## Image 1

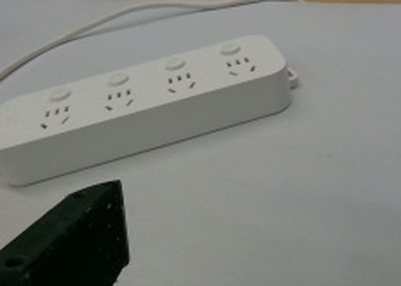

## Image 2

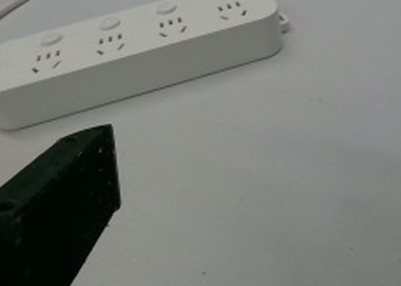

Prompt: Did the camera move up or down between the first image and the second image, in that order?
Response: Down.

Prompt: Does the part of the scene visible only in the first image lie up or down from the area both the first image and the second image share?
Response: Up.

